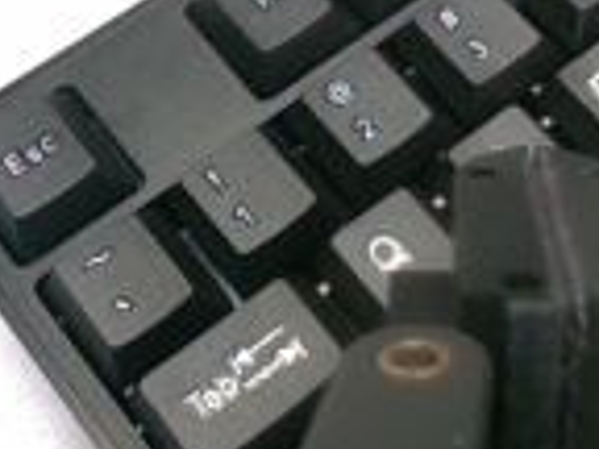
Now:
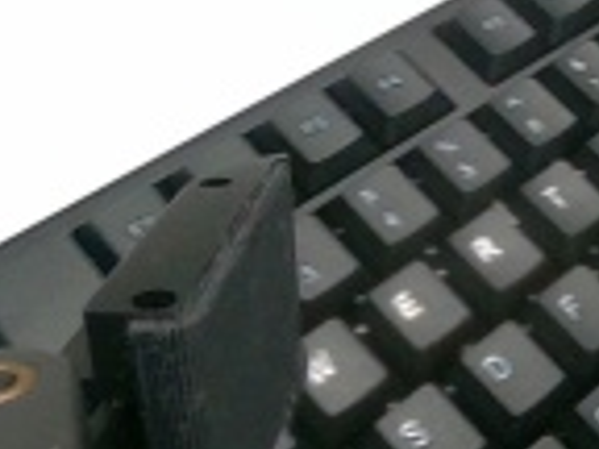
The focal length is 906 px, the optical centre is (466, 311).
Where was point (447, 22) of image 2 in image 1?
out of view
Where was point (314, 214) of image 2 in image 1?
out of view
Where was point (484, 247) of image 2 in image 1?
out of view
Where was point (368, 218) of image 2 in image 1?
out of view
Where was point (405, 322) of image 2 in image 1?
out of view
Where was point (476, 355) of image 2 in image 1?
out of view
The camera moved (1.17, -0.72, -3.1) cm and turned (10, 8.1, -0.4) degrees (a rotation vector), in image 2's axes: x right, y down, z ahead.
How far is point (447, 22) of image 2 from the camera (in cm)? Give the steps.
Match in image 1: out of view, so can't triangulate
Depth ≈ 19.2 cm
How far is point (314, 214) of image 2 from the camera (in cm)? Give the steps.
Match in image 1: out of view, so can't triangulate
Depth ≈ 16.5 cm
